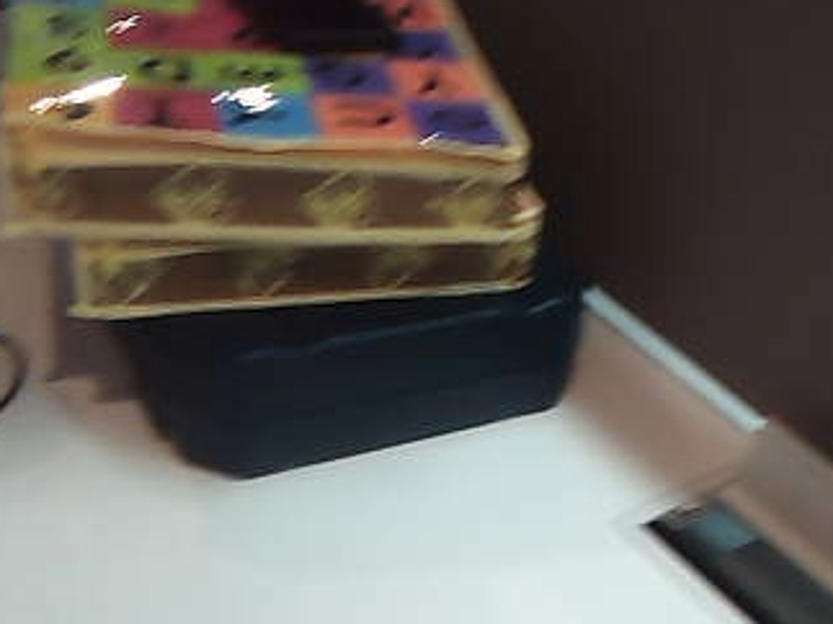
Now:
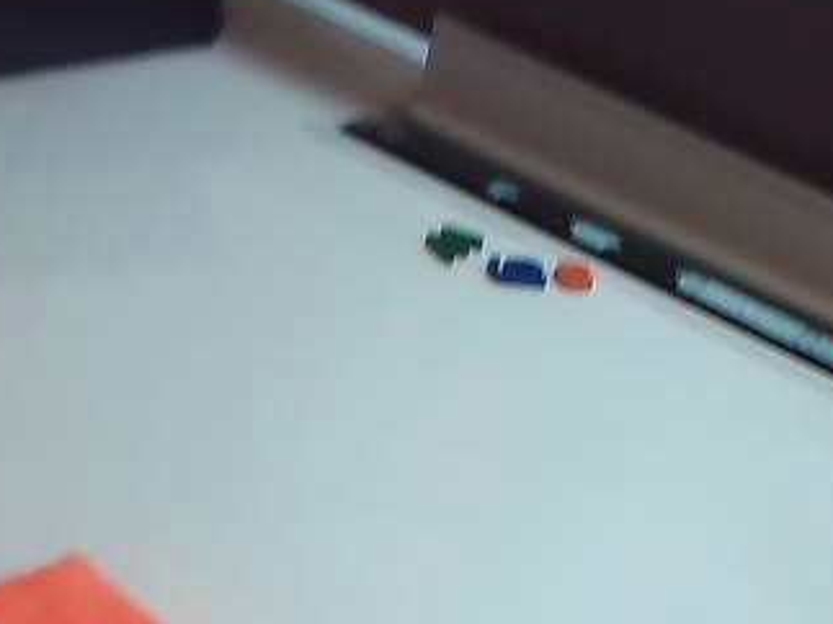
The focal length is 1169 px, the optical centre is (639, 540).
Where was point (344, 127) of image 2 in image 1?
[651, 524]
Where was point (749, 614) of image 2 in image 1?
out of view
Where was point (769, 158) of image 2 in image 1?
out of view
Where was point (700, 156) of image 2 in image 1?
out of view
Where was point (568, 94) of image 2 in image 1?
out of view
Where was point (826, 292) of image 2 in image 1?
out of view
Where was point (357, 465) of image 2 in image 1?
out of view
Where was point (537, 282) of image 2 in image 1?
out of view
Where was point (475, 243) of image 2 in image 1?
out of view
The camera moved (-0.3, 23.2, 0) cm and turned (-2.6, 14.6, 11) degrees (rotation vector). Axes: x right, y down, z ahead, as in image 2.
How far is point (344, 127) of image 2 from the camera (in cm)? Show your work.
Match in image 1: (651, 524)
Lens distortion: small
With the camera's turn undone = (651, 524) rotated by (2.6, -14.6, -11) degrees = (340, 497)
Shift in y = 497 - 127 = 370 px
Pixels from centre = 497 - 540 = -43 px
Depth = (focal length * move down - pixels from centre * move ahead) / shift = (1169 * 23.2 - (-43) * 0) / 370 = (27120.8 - 0) / 370 = 27120.8 / 370 = 73.3 cm
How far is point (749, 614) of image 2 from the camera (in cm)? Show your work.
Match in image 1: out of view, so can't triangulate
Estimated depth ≈ 49.5 cm
